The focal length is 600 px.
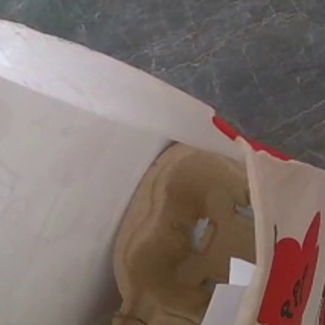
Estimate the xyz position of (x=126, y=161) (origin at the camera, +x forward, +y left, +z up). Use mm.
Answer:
(309, 19, 1)

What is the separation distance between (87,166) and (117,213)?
5.0 cm

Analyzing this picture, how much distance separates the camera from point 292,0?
1.155 ft

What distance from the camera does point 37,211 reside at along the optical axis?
0.27 meters

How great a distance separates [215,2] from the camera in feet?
1.22

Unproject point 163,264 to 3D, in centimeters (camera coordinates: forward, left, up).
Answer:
(33.6, 0.0, -5.7)

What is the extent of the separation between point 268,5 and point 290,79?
0.05 metres

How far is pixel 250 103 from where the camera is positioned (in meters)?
0.35

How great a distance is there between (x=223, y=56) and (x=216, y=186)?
8.4 cm

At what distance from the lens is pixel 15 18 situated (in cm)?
43.6

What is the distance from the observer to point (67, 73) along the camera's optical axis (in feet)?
0.37

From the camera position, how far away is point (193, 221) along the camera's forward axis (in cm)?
34.8

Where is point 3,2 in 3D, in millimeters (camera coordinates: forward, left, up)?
(442, 121, 122)

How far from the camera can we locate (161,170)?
12.83 inches

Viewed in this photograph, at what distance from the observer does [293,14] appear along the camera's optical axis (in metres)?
0.35

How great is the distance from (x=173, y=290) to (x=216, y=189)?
0.06 m

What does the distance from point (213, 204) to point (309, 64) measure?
0.322ft
